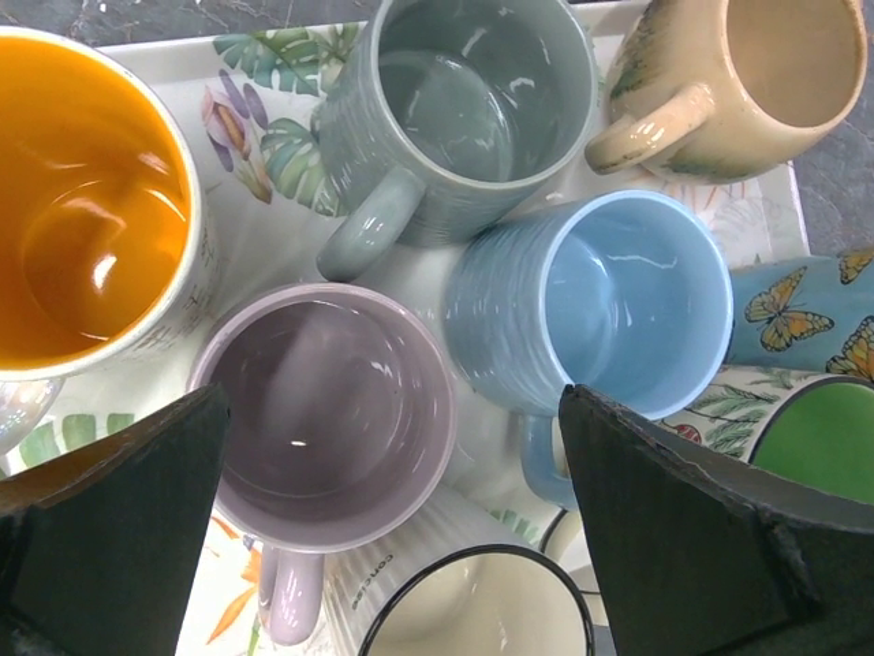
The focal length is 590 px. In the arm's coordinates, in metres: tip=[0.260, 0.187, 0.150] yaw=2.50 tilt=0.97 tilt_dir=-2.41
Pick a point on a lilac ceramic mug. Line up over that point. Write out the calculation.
Lilac ceramic mug: pixel (322, 358)
Going straight down, the gripper lands at: (317, 379)
Gap right in the image ~ 0.002 m
Gap up in the image ~ 0.009 m
Image right, in the arm's axes = (cos(yaw), sin(yaw)) = (cos(2.50), sin(2.50)) = (-0.801, 0.598)
Image up, in the arm's axes = (-sin(yaw), cos(yaw)) = (-0.598, -0.801)
Move = gap right * image right + gap up * image up = 0.002 * (-0.801, 0.598) + 0.009 * (-0.598, -0.801) = (-0.007, -0.006) m
New position = tip + move = (0.260, 0.187) + (-0.007, -0.006) = (0.253, 0.181) m
Distance to move = sqrt((-0.007)**2 + (-0.006)**2) = 0.009 m
Lined up before the move (within 0.02 m)? 0.009 < 0.02, so yes
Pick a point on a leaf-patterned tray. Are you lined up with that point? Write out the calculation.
Leaf-patterned tray: pixel (242, 85)
Going straight down, the gripper lands at: (317, 379)
Gap right in the image ~ -0.037 m
Gap up in the image ~ 0.138 m
Image right, in the arm's axes = (cos(yaw), sin(yaw)) = (cos(2.50), sin(2.50)) = (-0.801, 0.598)
Image up, in the arm's axes = (-sin(yaw), cos(yaw)) = (-0.598, -0.801)
Move = gap right * image right + gap up * image up = -0.037 * (-0.801, 0.598) + 0.138 * (-0.598, -0.801) = (-0.053, -0.133) m
New position = tip + move = (0.260, 0.187) + (-0.053, -0.133) = (0.207, 0.054) m
Distance to move = sqrt((-0.053)**2 + (-0.133)**2) = 0.143 m
Lined up (within 0.02 m)? 0.143 >= 0.02, so no
